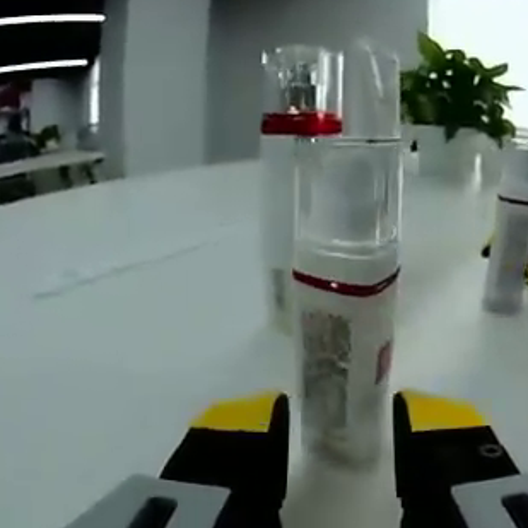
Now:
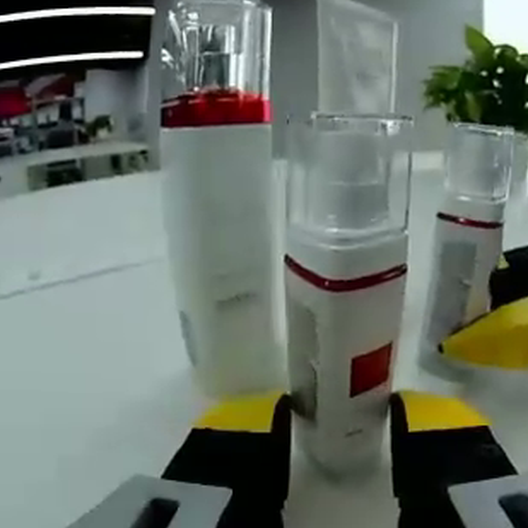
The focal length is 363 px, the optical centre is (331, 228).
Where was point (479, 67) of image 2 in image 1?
[429, 70]
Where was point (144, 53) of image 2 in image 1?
[89, 61]
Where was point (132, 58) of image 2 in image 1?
[78, 67]
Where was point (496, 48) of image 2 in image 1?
[447, 53]
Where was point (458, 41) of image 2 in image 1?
[410, 46]
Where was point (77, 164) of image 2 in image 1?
[28, 178]
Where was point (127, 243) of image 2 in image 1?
[145, 240]
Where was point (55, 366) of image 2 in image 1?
[139, 341]
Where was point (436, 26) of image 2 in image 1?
[381, 28]
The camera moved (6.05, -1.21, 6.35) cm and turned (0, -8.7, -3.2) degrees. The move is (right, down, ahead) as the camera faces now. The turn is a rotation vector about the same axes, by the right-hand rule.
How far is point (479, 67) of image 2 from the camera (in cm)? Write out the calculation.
Match in image 1: (429, 70)
Lens distortion: too large to triangulate
Depth ≈ 72.8 cm
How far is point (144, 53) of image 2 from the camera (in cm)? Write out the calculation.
Match in image 1: (89, 61)
Lens distortion: too large to triangulate
Depth ≈ 414.3 cm
